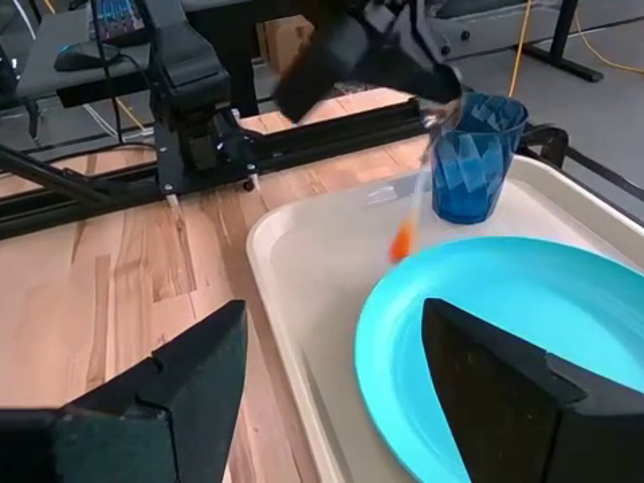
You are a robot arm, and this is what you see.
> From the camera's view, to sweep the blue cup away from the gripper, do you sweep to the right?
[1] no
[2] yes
2
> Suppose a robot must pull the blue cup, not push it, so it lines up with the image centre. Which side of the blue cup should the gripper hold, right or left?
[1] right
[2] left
2
